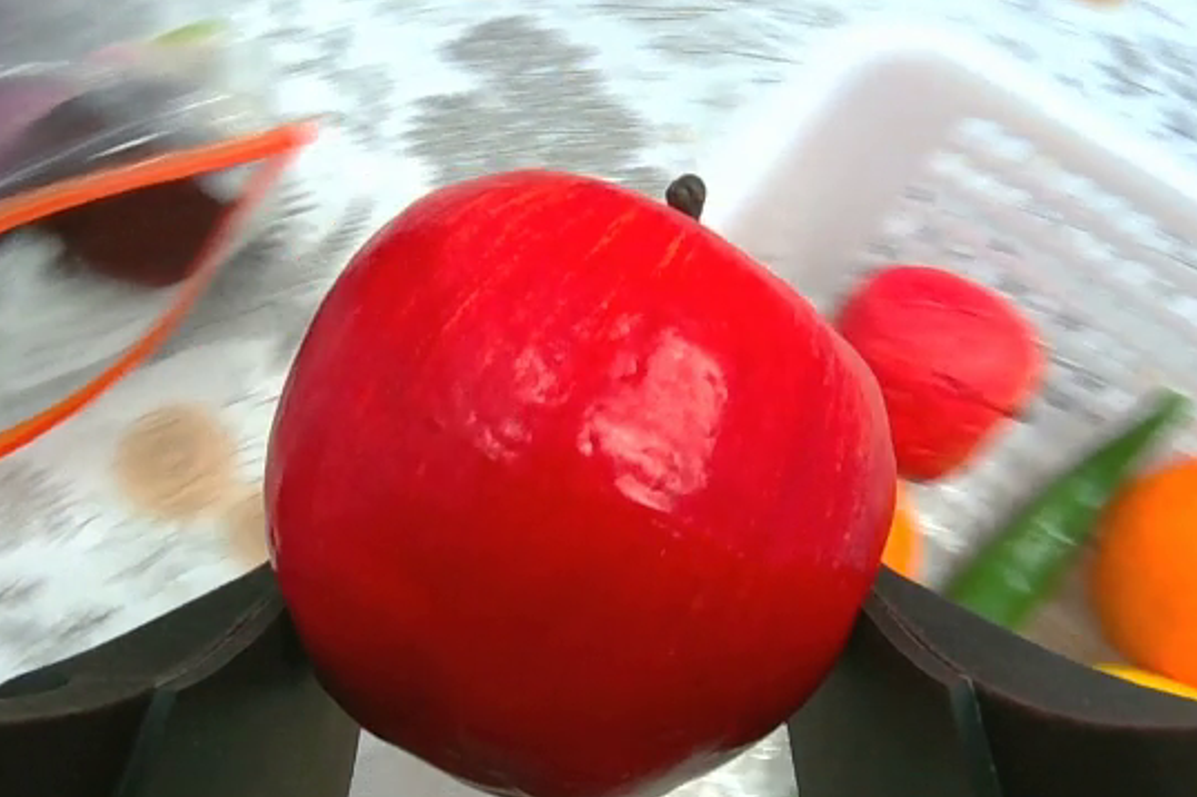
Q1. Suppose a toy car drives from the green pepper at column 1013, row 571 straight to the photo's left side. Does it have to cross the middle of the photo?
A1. Yes

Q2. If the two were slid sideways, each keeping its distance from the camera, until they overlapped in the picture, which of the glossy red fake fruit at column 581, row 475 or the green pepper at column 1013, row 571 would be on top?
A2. The glossy red fake fruit

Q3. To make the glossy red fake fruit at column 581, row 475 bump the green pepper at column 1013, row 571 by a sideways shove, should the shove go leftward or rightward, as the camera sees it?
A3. Rightward

